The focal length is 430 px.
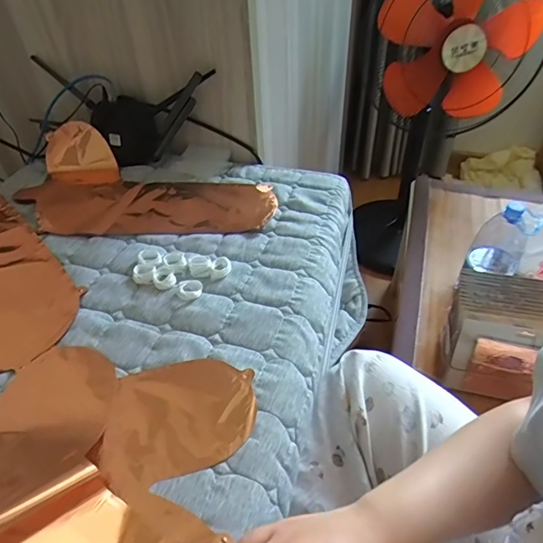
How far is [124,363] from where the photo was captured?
478 millimetres

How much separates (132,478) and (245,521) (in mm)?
108

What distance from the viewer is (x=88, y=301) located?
0.54 m

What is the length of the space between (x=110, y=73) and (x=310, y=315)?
20.93 inches

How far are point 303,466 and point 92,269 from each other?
1.262 feet

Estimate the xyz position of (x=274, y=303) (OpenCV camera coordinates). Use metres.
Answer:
(0.004, 0.039, 0.525)

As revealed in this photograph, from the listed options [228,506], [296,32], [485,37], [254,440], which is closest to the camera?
[228,506]

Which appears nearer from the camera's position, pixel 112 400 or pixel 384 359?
pixel 112 400

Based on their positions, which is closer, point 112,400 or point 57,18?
point 112,400

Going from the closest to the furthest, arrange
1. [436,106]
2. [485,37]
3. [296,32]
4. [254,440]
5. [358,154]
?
1. [254,440]
2. [296,32]
3. [485,37]
4. [436,106]
5. [358,154]

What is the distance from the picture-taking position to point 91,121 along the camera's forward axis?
73.1 centimetres

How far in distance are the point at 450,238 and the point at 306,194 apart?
600mm

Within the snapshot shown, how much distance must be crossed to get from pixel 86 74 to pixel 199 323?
1.653 feet

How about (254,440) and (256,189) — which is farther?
(256,189)

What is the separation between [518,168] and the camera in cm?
215.8

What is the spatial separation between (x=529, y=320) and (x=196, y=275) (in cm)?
60.0

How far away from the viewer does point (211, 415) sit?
1.431 ft

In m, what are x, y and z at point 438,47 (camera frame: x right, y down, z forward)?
(0.431, -0.579, 1.122)

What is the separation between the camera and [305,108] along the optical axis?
3.451 feet

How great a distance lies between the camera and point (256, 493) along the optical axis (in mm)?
387

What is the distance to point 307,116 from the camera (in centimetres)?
110.0

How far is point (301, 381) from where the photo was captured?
0.48 m

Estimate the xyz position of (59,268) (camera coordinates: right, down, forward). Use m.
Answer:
(-0.286, -0.004, 0.584)
